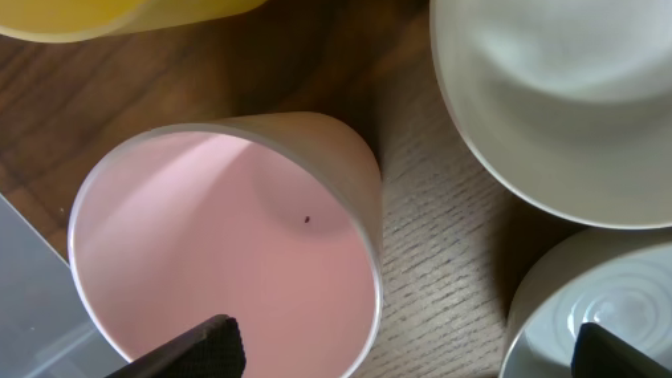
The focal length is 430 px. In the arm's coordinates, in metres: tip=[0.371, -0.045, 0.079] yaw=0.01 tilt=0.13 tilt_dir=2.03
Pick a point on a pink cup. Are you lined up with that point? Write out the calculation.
Pink cup: at (227, 218)
Where the gripper would land: (414, 215)
Error right in the picture ≈ -0.071 m
Error up in the picture ≈ 0.005 m
Picture right, in the arm's axes = (cos(yaw), sin(yaw)) = (cos(0.01), sin(0.01)) = (1.000, 0.010)
Picture up, in the arm's axes = (-sin(yaw), cos(yaw)) = (-0.010, 1.000)
Move = error right * picture right + error up * picture up = -0.071 * (1.000, 0.010) + 0.005 * (-0.010, 1.000) = (-0.071, 0.004) m
Goal = tip + move = (0.371, -0.045) + (-0.071, 0.004) = (0.300, -0.041) m
Distance to move = sqrt((-0.071)^2 + 0.004^2) = 0.071 m
Lined up (within 0.02 m)? 0.071 >= 0.02, so no
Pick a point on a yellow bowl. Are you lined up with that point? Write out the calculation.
Yellow bowl: at (53, 1)
Where the gripper would land: (414, 215)
Error right in the picture ≈ -0.080 m
Error up in the picture ≈ 0.074 m
Picture right, in the arm's axes = (cos(yaw), sin(yaw)) = (cos(0.01), sin(0.01)) = (1.000, 0.010)
Picture up, in the arm's axes = (-sin(yaw), cos(yaw)) = (-0.010, 1.000)
Move = error right * picture right + error up * picture up = -0.080 * (1.000, 0.010) + 0.074 * (-0.010, 1.000) = (-0.081, 0.073) m
Goal = tip + move = (0.371, -0.045) + (-0.081, 0.073) = (0.290, 0.028) m
Distance to move = sqrt((-0.081)^2 + 0.073^2) = 0.109 m
Lined up (within 0.02 m)? 0.109 >= 0.02, so no
